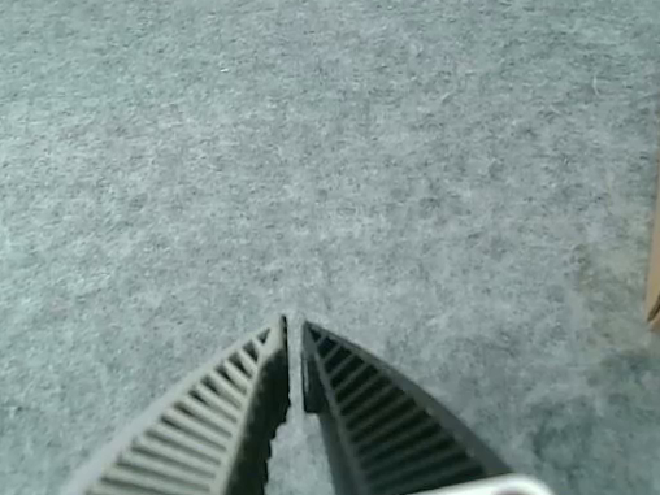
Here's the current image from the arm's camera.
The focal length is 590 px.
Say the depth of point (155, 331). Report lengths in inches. 7.8 in
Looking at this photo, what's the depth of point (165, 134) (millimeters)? 247 mm
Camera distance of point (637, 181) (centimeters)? 20.0 cm
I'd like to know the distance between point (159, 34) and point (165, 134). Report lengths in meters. 0.066 m
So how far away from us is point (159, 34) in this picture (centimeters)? 28.2 cm
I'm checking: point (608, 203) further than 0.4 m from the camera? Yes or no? no
